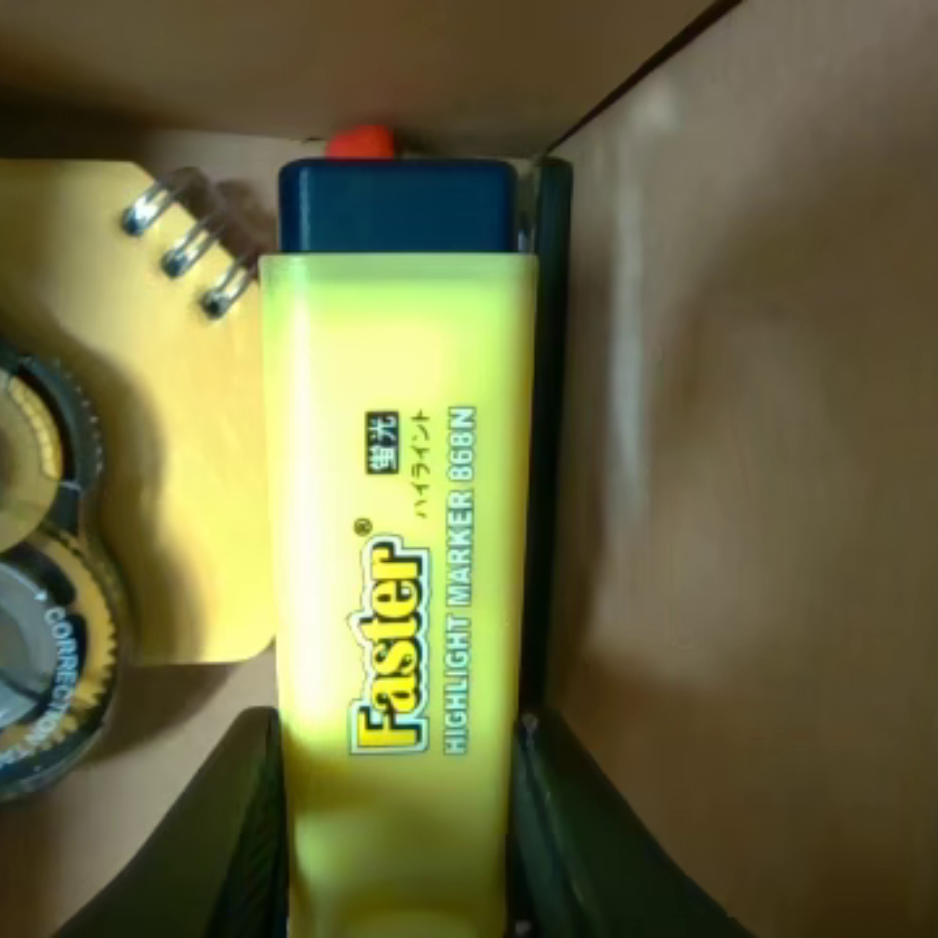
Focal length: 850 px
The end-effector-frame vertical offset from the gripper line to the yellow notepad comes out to thirty-nine millimetres up.
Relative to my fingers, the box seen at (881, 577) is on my right.
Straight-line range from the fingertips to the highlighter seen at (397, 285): fifty-five millimetres.
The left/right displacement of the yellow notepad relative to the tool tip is forty-four millimetres to the left.
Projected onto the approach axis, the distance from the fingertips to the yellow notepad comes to fifty-five millimetres.
